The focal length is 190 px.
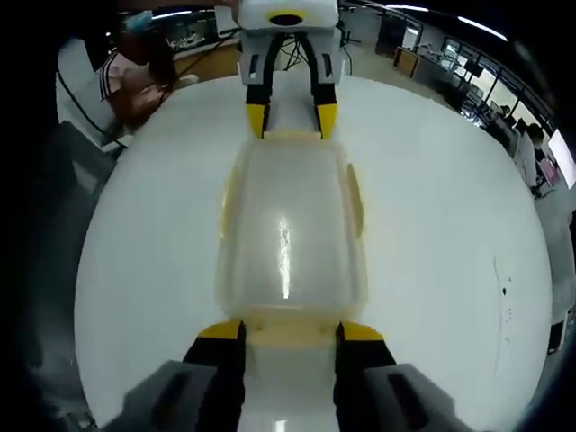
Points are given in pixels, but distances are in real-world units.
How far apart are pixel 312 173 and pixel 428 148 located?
0.208 metres

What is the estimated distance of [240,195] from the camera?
0.158 metres

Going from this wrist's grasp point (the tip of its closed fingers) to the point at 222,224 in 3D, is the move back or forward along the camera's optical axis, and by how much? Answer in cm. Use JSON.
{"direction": "forward", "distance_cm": 2.6}

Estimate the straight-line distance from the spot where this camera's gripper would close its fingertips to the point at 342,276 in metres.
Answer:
0.036

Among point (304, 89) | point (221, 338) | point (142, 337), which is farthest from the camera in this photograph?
point (304, 89)

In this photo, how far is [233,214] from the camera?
156 mm

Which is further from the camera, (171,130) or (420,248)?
(171,130)

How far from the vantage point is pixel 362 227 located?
0.498ft

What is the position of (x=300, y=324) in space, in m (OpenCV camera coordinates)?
(0.007, 0.061, 0.112)

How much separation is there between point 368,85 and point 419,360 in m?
0.481

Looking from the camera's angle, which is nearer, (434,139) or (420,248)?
(420,248)

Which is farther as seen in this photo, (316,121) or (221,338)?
(316,121)

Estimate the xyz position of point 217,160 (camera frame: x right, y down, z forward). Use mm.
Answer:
(-79, -77, 189)

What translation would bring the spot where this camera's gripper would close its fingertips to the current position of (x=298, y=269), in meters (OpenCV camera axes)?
(-0.004, -0.026, 0.010)

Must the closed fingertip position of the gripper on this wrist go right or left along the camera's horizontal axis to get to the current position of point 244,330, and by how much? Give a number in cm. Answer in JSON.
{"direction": "left", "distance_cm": 3.7}

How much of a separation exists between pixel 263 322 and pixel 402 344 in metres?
0.112

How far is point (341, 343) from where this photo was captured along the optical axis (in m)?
0.082

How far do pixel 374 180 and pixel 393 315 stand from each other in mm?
131

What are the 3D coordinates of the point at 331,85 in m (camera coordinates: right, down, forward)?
(0.041, -0.140, 0.139)

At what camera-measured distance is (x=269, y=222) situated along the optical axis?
15.3 centimetres

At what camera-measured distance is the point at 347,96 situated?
0.865ft

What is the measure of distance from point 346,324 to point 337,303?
2.5 centimetres

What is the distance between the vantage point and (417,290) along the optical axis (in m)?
0.130

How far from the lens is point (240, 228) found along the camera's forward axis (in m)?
0.152

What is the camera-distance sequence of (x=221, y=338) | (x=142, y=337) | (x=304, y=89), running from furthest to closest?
(x=304, y=89), (x=142, y=337), (x=221, y=338)

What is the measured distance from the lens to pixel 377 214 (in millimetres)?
160

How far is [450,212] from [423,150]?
10.6 centimetres
